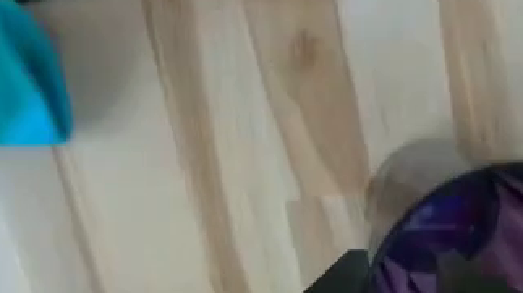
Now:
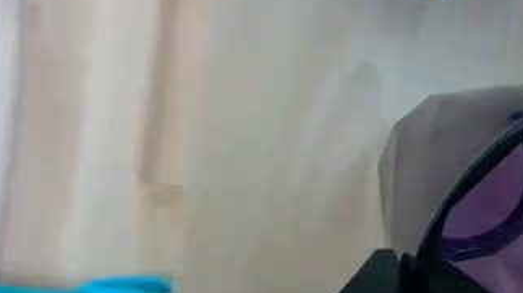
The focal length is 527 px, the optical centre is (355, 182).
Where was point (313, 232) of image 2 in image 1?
out of view
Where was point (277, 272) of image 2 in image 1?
out of view
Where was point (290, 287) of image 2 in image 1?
out of view
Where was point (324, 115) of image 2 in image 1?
out of view
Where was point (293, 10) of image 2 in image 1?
out of view
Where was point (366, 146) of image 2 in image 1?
out of view
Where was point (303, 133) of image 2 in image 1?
out of view
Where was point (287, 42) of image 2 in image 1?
out of view
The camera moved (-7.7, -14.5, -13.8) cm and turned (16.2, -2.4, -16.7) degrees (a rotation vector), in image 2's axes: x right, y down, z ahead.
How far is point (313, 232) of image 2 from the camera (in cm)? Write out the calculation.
Match in image 1: out of view, so can't triangulate
Estimated depth ≈ 25.7 cm
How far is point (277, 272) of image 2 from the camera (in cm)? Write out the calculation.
Match in image 1: out of view, so can't triangulate
Estimated depth ≈ 25.4 cm
